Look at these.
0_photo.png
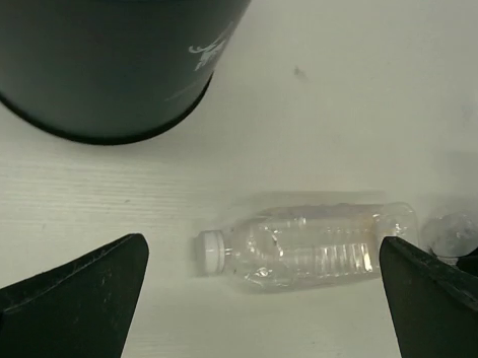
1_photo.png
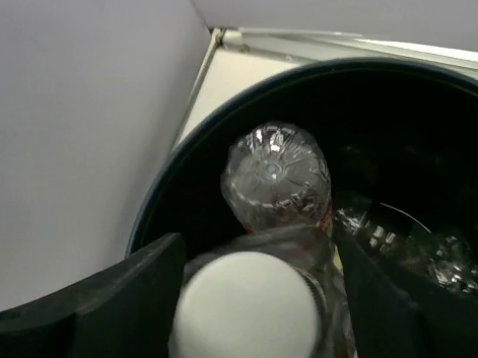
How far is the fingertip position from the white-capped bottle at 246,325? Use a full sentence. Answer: Measured from the fingertips, the white-capped bottle at 246,325 is 0.032 m away.
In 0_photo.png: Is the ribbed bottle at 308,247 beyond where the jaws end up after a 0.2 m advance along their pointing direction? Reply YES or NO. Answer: NO
